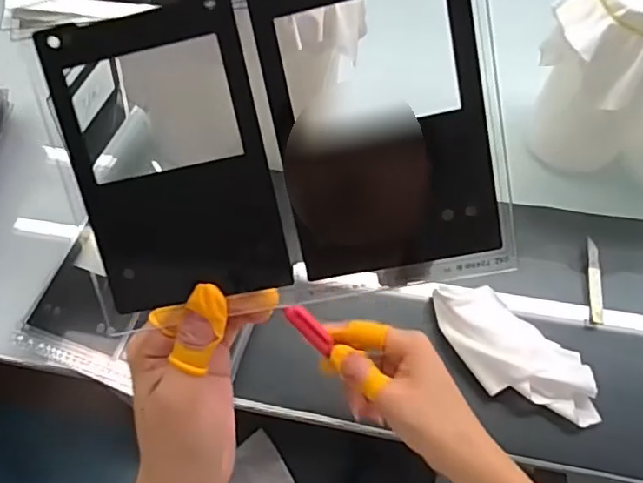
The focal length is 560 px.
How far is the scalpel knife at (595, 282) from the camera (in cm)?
51.0
